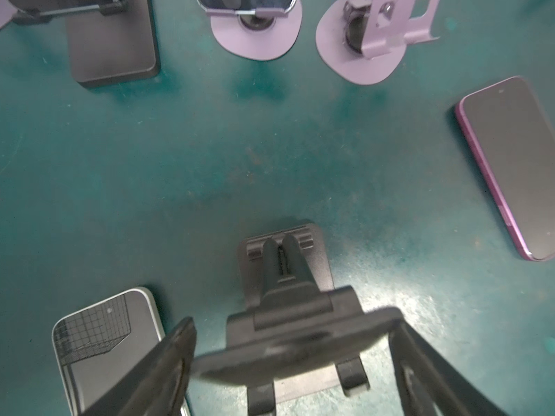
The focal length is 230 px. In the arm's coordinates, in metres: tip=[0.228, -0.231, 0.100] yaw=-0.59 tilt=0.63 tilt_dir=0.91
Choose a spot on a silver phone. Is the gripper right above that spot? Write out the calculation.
Silver phone: pixel (106, 342)
Spot straight below the gripper: (288, 335)
Gap right in the picture ≈ -0.131 m
Gap up in the picture ≈ -0.033 m
Picture right, in the arm's axes = (cos(yaw), sin(yaw)) = (cos(-0.59), sin(-0.59)) = (0.831, -0.556)
Picture up, in the arm's axes = (-sin(yaw), cos(yaw)) = (0.556, 0.831)
Move = gap right × picture right + gap up × picture up = -0.131 × (0.831, -0.556) + (-0.033) × (0.556, 0.831) = (-0.127, 0.045) m
Goal = tip + move = (0.228, -0.231) + (-0.127, 0.045) = (0.101, -0.186) m
Distance to move = √((-0.127)² + 0.045²) = 0.135 m
Lined up (within 0.02 m)? 0.135 ≥ 0.02, so no
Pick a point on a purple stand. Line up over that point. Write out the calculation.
Purple stand: pixel (255, 39)
Spot straight below the gripper: (288, 335)
Gap right in the picture ≈ -0.024 m
Gap up in the picture ≈ 0.207 m
Picture right, in the arm's axes = (cos(yaw), sin(yaw)) = (cos(-0.59), sin(-0.59)) = (0.831, -0.556)
Picture up, in the arm's axes = (-sin(yaw), cos(yaw)) = (0.556, 0.831)
Move = gap right × picture right + gap up × picture up = -0.024 × (0.831, -0.556) + 0.207 × (0.556, 0.831) = (0.095, 0.185) m
Goal = tip + move = (0.228, -0.231) + (0.095, 0.185) = (0.323, -0.046) m
Distance to move = √(0.095² + 0.185²) = 0.208 m
Lined up already (within 0.02 m)? 0.208 ≥ 0.02, so no
